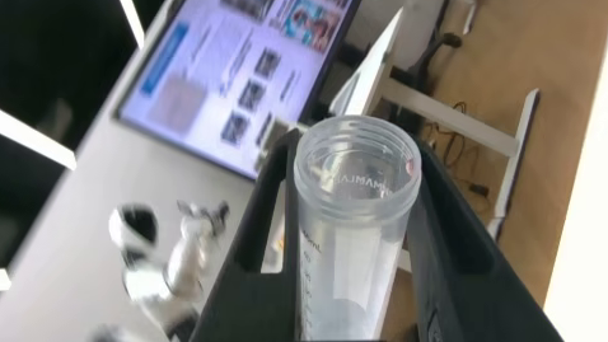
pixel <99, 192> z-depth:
114 inches.
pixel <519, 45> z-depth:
82 inches.
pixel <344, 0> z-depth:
121 inches.
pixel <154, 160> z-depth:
118 inches.
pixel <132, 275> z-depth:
64 inches.
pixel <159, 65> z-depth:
110 inches.
